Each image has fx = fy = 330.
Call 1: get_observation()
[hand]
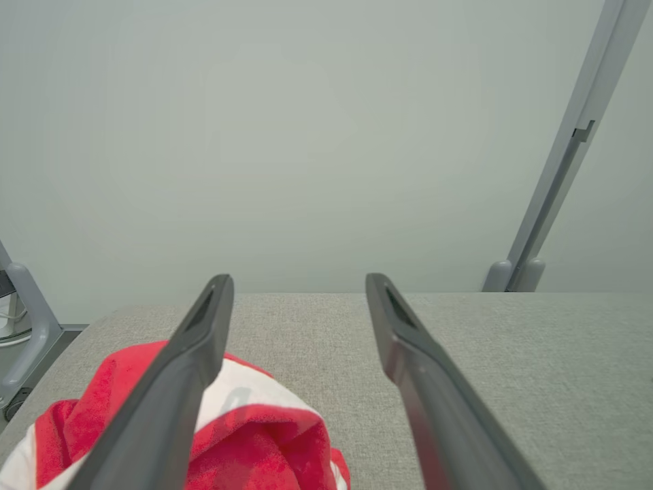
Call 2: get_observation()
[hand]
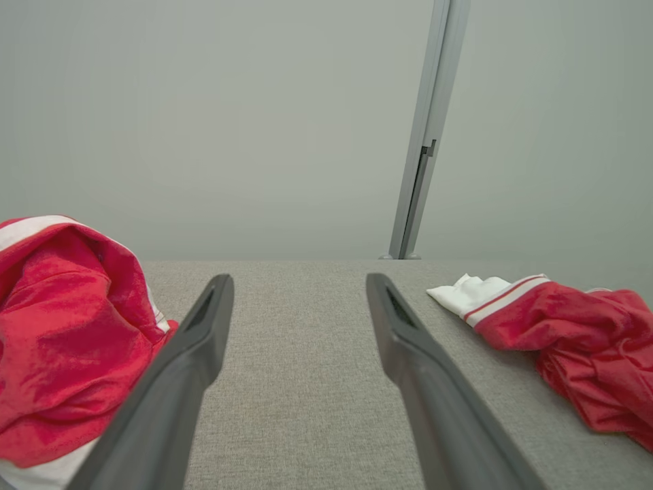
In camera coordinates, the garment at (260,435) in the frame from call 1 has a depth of 12.8 centimetres.
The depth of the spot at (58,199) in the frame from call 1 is 53.7 centimetres.
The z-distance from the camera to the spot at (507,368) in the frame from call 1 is 27.8 centimetres.
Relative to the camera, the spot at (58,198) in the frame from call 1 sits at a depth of 53.5 centimetres.
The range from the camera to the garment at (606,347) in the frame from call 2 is 23.7 centimetres.
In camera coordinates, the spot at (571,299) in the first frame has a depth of 38.0 centimetres.
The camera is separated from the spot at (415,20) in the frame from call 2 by 60.9 centimetres.
